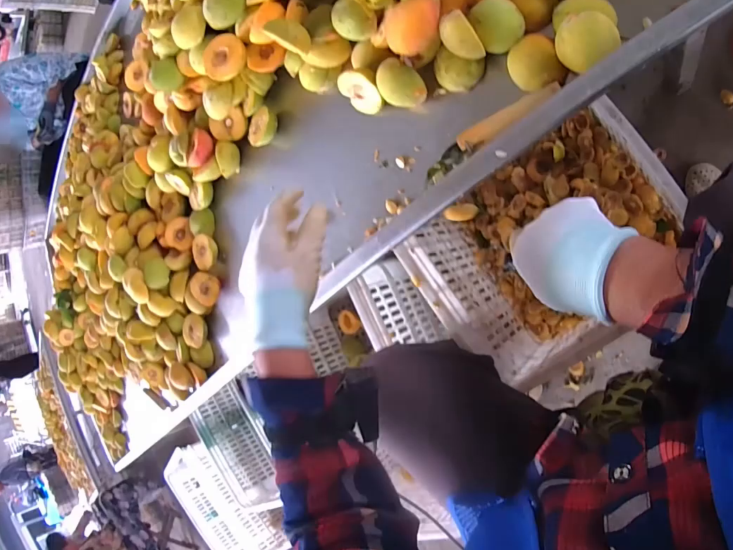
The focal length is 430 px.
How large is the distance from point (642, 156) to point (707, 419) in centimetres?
33.1

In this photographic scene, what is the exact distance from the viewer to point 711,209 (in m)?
0.232

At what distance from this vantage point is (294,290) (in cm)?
37.2

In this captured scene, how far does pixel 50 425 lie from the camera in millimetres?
2322

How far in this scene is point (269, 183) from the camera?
61.5cm

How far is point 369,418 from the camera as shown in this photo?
1.304ft

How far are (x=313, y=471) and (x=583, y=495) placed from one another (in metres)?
0.220

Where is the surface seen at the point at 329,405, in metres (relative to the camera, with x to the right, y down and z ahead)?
(-0.033, 0.111, 0.358)

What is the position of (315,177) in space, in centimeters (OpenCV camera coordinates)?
(-6.9, -12.6, 55.5)

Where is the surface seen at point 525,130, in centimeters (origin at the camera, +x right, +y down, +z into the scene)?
(13.1, -12.3, 33.1)

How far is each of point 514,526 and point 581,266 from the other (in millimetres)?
190

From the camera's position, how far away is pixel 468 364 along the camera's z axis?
1.484 ft

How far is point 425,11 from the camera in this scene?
347mm

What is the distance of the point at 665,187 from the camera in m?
0.396

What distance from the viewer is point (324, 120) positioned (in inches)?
21.13
